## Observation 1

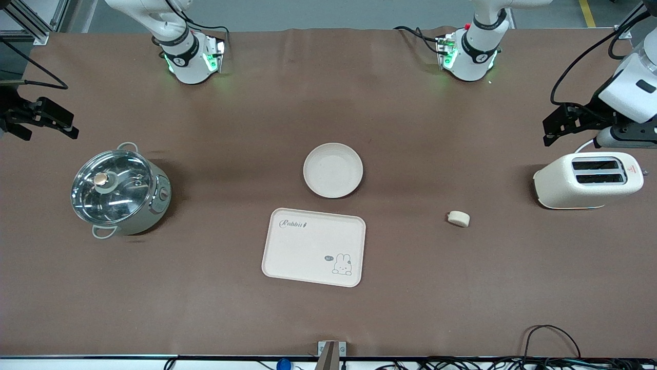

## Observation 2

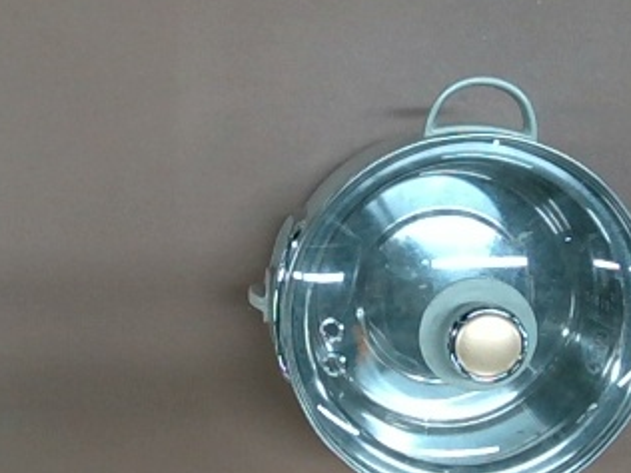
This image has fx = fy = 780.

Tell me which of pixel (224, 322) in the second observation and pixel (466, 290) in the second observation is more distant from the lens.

pixel (224, 322) in the second observation

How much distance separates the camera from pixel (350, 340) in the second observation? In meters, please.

0.540 metres

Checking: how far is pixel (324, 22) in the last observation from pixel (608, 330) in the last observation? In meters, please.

0.305 metres

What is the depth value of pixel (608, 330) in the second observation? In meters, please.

0.528 metres

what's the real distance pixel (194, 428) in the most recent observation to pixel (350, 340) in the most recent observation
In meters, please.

0.169 metres

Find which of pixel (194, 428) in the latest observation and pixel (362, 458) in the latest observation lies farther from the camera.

pixel (194, 428) in the latest observation

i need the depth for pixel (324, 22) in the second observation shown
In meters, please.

0.594 metres

